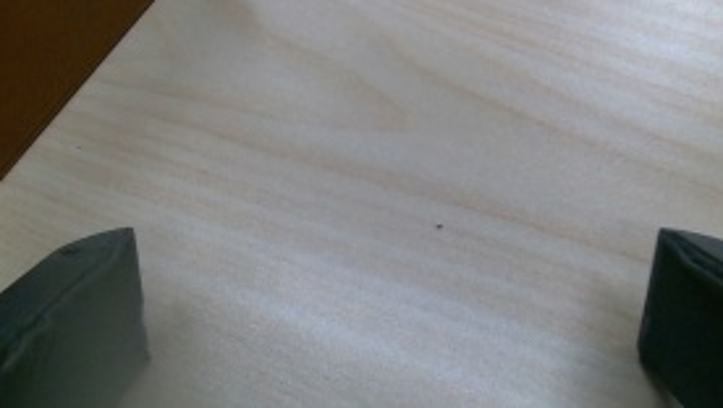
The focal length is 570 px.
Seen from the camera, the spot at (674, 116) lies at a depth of 0.129 metres.
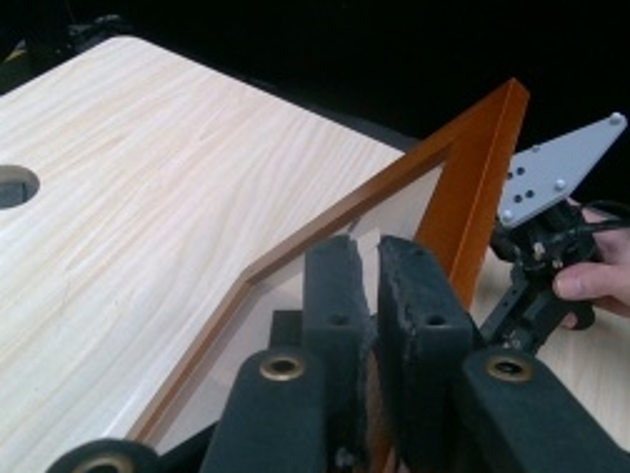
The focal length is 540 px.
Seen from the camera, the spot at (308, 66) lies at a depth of 1.020 metres.
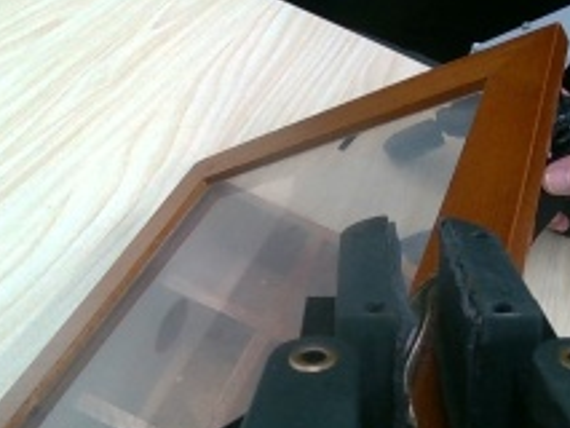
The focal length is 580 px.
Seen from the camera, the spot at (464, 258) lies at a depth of 0.090 metres.
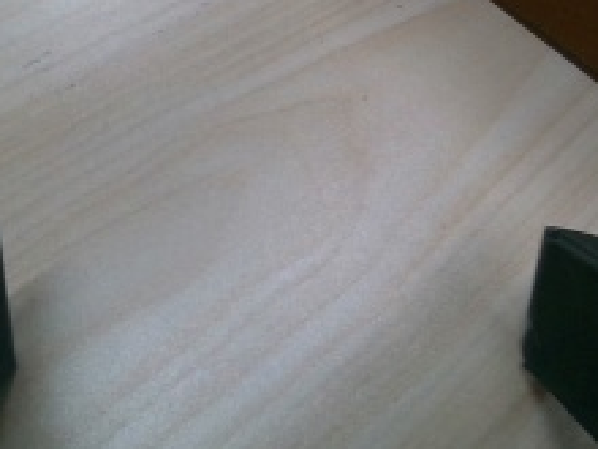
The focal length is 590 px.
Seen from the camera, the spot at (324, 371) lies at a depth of 0.105 metres.
